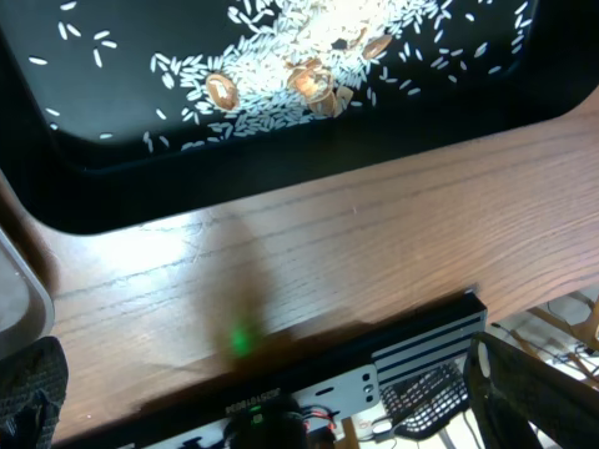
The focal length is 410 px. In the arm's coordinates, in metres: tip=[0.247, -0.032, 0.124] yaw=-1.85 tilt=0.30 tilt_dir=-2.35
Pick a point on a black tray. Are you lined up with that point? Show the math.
Black tray: at (92, 185)
Spot straight below the gripper: (190, 155)
Offset right in the image: about -0.049 m
Offset up in the image: about -0.011 m
Image right, in the arm's axes = (cos(yaw), sin(yaw)) = (cos(-1.85), sin(-1.85)) = (-0.276, -0.961)
Image up, in the arm's axes = (-sin(yaw), cos(yaw)) = (0.961, -0.276)
Move = offset right * image right + offset up * image up = -0.049 * (-0.276, -0.961) + (-0.011) * (0.961, -0.276) = (0.003, 0.050) m
New position = tip + move = (0.247, -0.032) + (0.003, 0.050) = (0.250, 0.018) m
Length of the move = sqrt(0.003^2 + 0.050^2) = 0.050 m
Lined up (within 0.02 m)? 0.050 >= 0.02, so no
